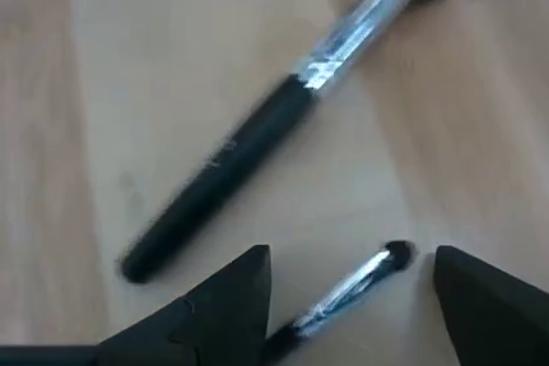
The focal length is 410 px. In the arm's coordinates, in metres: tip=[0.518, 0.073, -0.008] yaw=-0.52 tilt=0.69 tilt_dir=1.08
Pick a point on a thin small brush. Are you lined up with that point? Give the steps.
Thin small brush: at (339, 291)
Going straight down, the gripper lands at: (354, 257)
Gap right in the picture ≈ -0.004 m
Gap up in the picture ≈ -0.008 m
Picture right, in the arm's axes = (cos(yaw), sin(yaw)) = (cos(-0.52), sin(-0.52)) = (0.868, -0.497)
Picture up, in the arm's axes = (-sin(yaw), cos(yaw)) = (0.497, 0.868)
Move = gap right × picture right + gap up × picture up = -0.004 × (0.868, -0.497) + (-0.008) × (0.497, 0.868) = (-0.007, -0.005) m
Target = tip + move = (0.518, 0.073) + (-0.007, -0.005) = (0.511, 0.068) m
Distance to move = √((-0.007)² + (-0.005)²) = 0.009 m
Lined up (within 0.02 m)? 0.009 < 0.02, so yes
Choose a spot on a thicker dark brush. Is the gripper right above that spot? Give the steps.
Thicker dark brush: at (263, 123)
Going straight down, the gripper lands at: (354, 257)
Gap right in the picture ≈ -0.024 m
Gap up in the picture ≈ 0.034 m
Picture right, in the arm's axes = (cos(yaw), sin(yaw)) = (cos(-0.52), sin(-0.52)) = (0.868, -0.497)
Picture up, in the arm's axes = (-sin(yaw), cos(yaw)) = (0.497, 0.868)
Move = gap right × picture right + gap up × picture up = -0.024 × (0.868, -0.497) + 0.034 × (0.497, 0.868) = (-0.004, 0.041) m
Target = tip + move = (0.518, 0.073) + (-0.004, 0.041) = (0.514, 0.114) m
Distance to move = √((-0.004)² + 0.041²) = 0.041 m
Lined up (within 0.02 m)? 0.041 ≥ 0.02, so no
